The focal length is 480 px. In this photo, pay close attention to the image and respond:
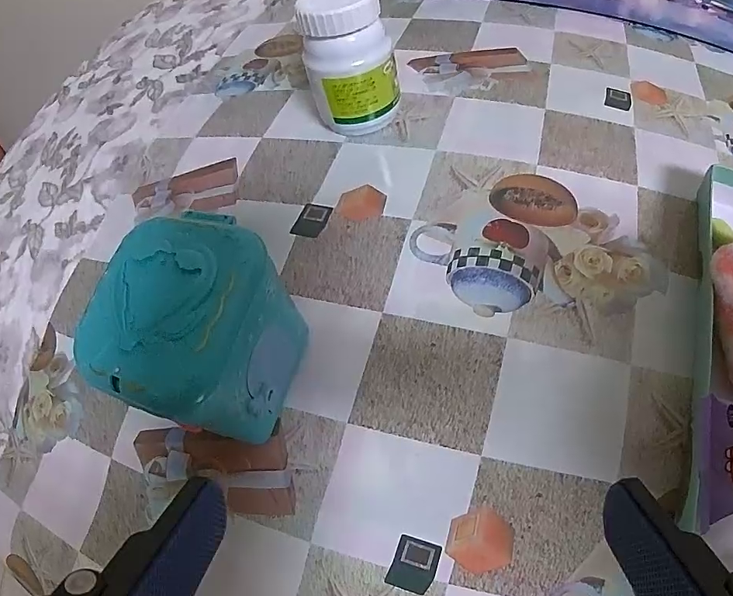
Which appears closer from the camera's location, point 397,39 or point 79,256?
point 79,256

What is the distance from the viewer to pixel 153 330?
16.9cm

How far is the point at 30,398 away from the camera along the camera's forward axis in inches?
10.96

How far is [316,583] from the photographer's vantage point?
0.192m

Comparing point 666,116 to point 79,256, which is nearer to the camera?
point 666,116

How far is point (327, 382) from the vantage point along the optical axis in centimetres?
24.0

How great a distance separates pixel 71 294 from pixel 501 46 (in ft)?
1.305

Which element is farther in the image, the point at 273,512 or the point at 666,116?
the point at 666,116

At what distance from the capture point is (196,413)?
6.51 inches

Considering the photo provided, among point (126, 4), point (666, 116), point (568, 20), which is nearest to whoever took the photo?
point (666, 116)

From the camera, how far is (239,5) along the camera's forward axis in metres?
0.503

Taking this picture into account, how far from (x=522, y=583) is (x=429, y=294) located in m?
0.154

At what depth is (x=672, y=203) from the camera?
0.253 metres

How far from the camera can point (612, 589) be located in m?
0.162

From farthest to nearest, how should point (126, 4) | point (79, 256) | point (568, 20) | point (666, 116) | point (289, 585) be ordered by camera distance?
point (126, 4) → point (568, 20) → point (79, 256) → point (666, 116) → point (289, 585)

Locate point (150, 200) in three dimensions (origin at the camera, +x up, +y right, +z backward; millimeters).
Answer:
(79, -170, -341)

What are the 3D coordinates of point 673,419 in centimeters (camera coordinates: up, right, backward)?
(-5.7, 15.1, -19.4)

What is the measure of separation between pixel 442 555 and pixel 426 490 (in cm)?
3.2

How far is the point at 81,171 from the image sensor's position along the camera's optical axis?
1.290 feet

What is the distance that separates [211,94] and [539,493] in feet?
1.356

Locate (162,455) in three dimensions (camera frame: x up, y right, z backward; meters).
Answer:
(-0.084, -0.116, -0.238)

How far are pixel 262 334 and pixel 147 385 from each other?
5.3 cm

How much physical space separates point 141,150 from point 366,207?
0.770 feet
